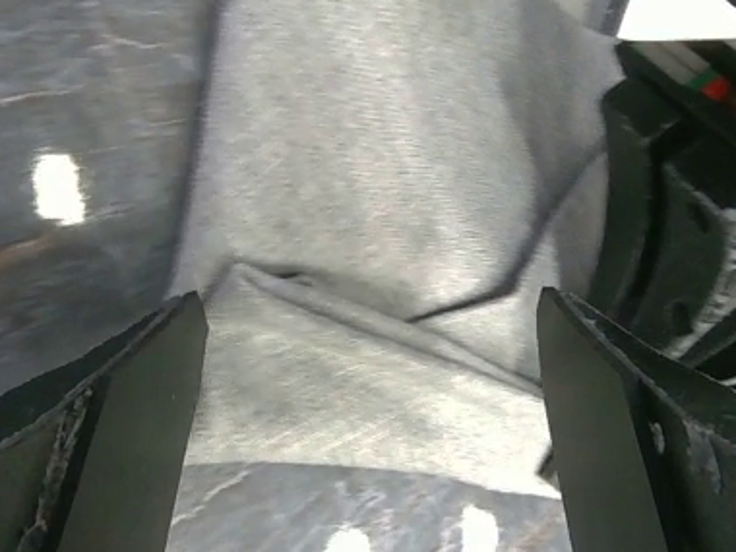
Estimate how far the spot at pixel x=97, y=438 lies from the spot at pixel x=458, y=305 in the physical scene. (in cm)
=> I get 13.1cm.
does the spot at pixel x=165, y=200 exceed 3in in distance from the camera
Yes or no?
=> Yes
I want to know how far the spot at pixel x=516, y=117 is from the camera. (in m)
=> Roughly 0.217m from the viewpoint.
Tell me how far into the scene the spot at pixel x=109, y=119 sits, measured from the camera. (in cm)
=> Roughly 14.3cm.
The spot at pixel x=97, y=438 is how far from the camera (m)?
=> Approximately 0.097m.
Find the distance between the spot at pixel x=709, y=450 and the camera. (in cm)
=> Its depth is about 7.7cm.
